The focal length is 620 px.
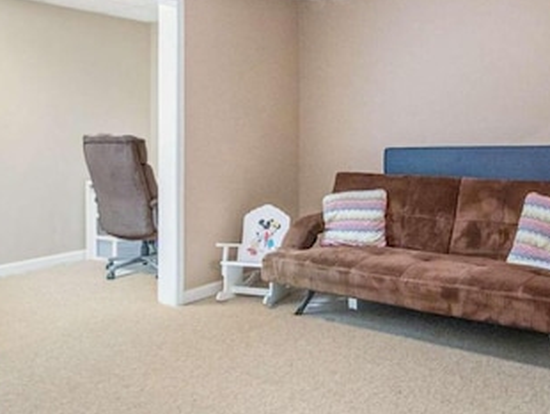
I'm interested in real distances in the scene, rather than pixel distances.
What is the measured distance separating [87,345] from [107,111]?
313cm

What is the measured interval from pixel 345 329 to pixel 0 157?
343cm

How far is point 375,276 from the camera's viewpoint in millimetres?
3604

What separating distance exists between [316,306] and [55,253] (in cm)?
278

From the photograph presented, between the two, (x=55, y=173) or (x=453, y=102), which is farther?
(x=55, y=173)

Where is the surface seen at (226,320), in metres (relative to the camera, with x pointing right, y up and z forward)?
(-0.30, -0.71, 4.09)

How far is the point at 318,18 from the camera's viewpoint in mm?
5243

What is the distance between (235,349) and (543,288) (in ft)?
5.50

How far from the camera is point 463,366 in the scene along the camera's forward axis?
3.20 meters

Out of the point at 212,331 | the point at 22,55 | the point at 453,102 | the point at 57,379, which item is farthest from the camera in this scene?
the point at 22,55

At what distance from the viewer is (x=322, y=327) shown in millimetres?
3909

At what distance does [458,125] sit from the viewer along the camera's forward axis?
15.0 ft

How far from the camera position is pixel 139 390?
3030mm

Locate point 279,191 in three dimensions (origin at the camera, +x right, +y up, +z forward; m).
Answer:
(0.05, 0.15, 5.29)

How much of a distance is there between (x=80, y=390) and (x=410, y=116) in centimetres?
307

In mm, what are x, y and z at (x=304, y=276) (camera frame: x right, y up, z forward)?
(192, -425, 3943)

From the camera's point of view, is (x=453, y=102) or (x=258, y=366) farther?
(x=453, y=102)

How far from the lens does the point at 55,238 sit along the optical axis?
5.92 m

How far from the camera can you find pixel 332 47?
17.0ft

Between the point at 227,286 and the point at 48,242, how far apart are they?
215 cm

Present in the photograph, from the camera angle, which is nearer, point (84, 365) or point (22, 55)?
point (84, 365)

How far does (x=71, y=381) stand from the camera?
3164 millimetres

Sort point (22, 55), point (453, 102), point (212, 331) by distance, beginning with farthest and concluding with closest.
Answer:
point (22, 55) > point (453, 102) > point (212, 331)
